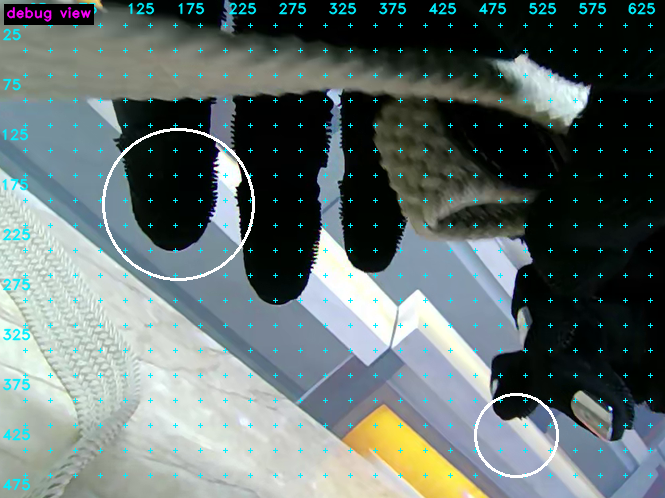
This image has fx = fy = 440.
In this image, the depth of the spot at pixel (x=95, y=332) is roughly 24.0 cm.
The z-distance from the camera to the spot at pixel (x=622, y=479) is 60.6 cm.
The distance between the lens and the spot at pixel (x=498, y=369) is 15.6 cm.
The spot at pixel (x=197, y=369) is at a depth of 36.8 cm.
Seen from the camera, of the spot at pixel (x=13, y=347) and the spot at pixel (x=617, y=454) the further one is the spot at pixel (x=617, y=454).
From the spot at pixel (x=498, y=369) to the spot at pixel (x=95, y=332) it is 19.9 cm.
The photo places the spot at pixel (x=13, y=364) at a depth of 21.6 cm.
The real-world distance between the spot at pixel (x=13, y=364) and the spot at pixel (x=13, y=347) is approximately 1.2 cm.
